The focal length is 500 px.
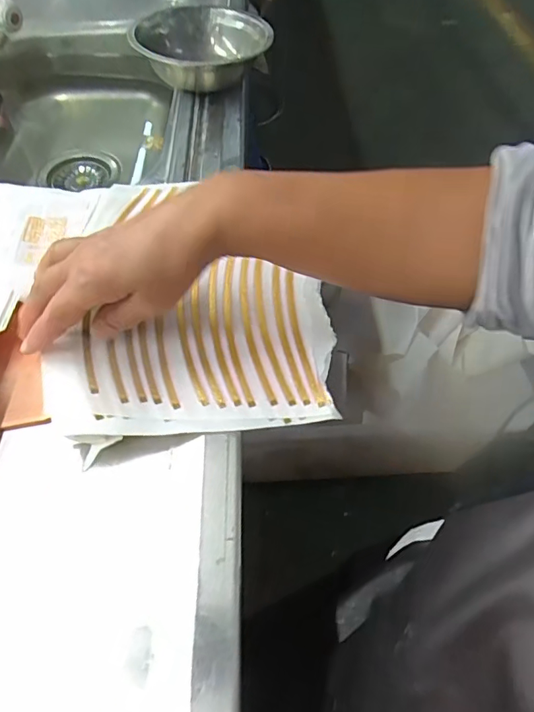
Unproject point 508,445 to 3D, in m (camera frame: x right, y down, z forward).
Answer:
(0.500, 0.185, 1.042)

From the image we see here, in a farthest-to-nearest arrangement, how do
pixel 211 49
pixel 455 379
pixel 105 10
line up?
pixel 105 10
pixel 455 379
pixel 211 49

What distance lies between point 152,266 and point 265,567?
0.787 m

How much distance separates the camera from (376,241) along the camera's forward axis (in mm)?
307

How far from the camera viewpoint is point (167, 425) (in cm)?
32.2

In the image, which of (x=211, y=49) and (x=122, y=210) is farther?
(x=211, y=49)

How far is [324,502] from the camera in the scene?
1.003m

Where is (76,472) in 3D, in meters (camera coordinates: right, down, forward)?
(-0.123, 0.076, 0.325)

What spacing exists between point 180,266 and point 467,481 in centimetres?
93.4

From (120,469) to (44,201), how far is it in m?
0.269

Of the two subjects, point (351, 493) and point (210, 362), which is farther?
point (351, 493)

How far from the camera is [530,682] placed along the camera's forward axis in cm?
17.0

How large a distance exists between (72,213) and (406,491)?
2.773 feet

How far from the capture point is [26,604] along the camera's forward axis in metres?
0.290

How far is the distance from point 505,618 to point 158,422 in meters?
0.216

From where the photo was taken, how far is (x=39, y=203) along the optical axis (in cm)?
45.1

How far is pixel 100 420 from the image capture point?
12.30 inches

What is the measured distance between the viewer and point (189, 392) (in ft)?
1.104

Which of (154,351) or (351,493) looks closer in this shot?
(154,351)

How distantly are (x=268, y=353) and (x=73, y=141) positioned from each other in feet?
2.031

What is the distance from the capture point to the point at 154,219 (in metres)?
0.285

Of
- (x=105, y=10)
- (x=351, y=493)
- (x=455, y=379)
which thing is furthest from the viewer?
(x=105, y=10)

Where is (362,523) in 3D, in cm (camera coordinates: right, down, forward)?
(18.8, 33.0, 99.1)
